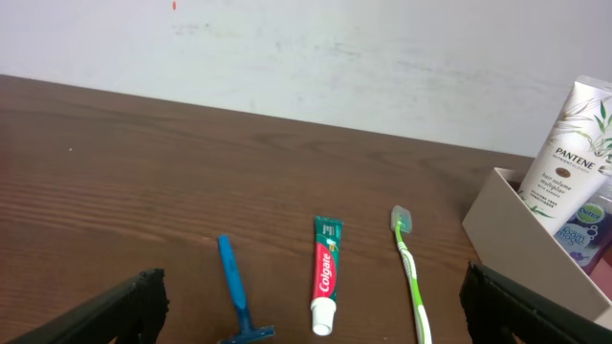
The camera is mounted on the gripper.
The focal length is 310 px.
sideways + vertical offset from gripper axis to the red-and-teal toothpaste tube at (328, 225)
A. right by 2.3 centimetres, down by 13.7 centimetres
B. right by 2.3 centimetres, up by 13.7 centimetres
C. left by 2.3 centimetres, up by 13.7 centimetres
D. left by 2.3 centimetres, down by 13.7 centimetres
A. right by 2.3 centimetres, down by 13.7 centimetres
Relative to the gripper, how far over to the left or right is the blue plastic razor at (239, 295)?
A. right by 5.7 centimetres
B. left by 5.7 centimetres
B. left by 5.7 centimetres
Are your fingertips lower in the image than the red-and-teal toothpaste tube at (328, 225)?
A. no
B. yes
B. yes
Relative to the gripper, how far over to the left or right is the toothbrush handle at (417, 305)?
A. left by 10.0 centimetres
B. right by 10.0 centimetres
B. right by 10.0 centimetres
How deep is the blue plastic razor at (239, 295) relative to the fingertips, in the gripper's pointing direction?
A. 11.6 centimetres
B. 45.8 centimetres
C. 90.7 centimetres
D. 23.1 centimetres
A. 11.6 centimetres
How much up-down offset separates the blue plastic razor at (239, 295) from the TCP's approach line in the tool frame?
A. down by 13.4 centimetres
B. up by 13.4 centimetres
A. down by 13.4 centimetres
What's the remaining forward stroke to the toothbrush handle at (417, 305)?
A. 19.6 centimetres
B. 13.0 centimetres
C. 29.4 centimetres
B. 13.0 centimetres
